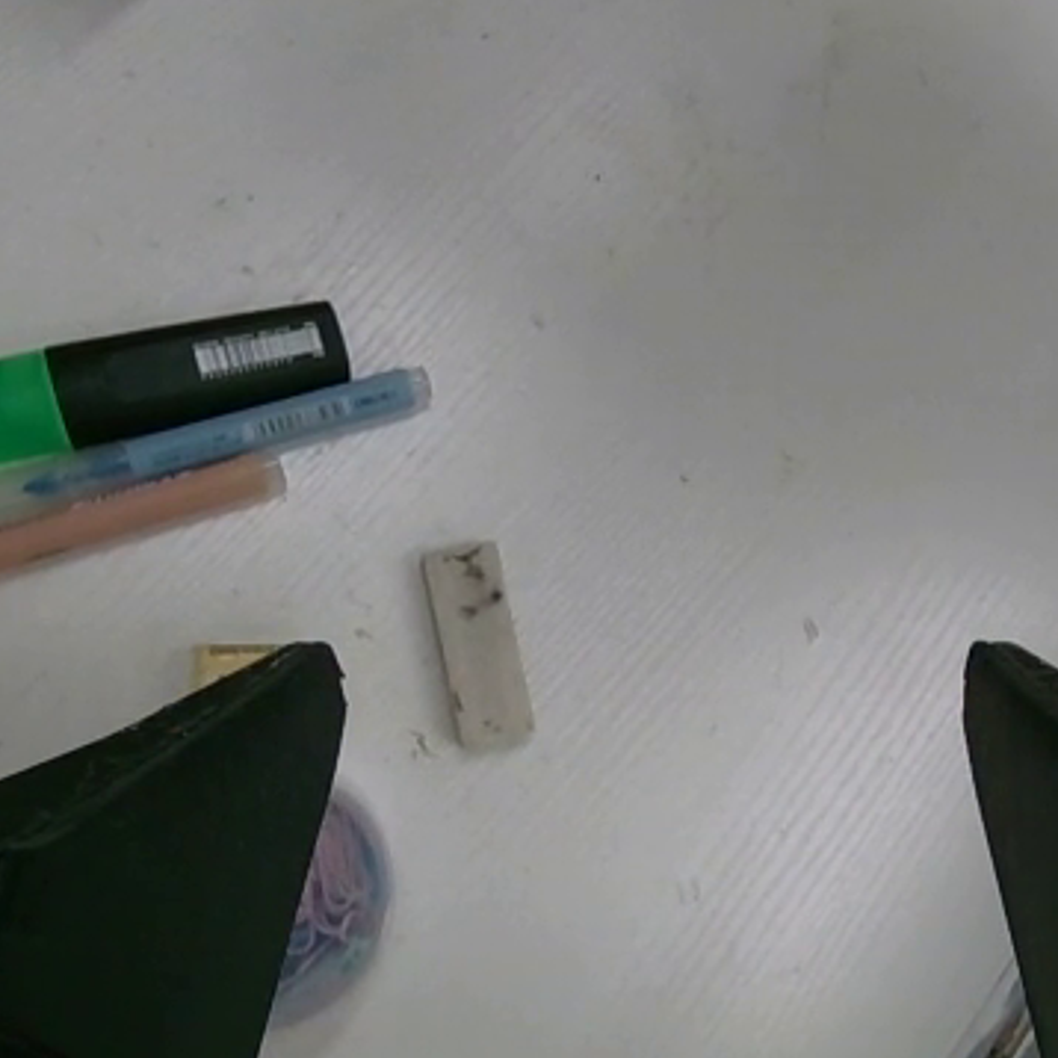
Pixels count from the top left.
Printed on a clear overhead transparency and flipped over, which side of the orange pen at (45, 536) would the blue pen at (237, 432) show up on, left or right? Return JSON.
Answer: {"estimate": "left"}
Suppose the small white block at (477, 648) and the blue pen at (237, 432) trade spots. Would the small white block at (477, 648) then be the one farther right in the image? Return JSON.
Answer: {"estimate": "no"}
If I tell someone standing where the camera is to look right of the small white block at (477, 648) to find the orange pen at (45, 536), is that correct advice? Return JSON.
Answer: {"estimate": "no"}
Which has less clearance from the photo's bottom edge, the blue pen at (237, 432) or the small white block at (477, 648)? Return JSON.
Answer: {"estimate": "the small white block"}
